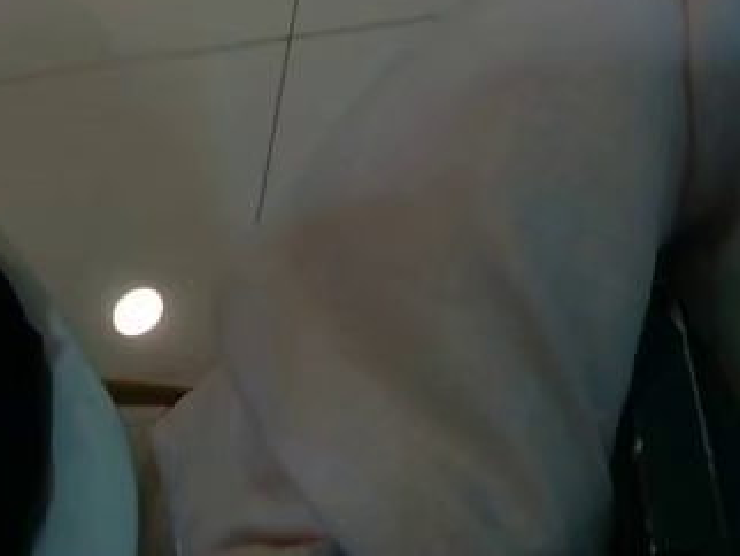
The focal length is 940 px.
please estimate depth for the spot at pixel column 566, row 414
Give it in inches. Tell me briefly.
It's 2.8 inches away.
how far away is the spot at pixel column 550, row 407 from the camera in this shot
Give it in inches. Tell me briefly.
Looks like 2.8 inches.
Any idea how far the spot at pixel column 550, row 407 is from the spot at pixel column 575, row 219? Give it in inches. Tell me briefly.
Straight line: 0.6 inches.
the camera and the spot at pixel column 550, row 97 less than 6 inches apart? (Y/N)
Y
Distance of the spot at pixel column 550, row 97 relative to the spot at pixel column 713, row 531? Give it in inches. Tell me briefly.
Around 1.5 inches.
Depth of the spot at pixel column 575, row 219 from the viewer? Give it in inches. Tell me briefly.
Close to 3.0 inches.
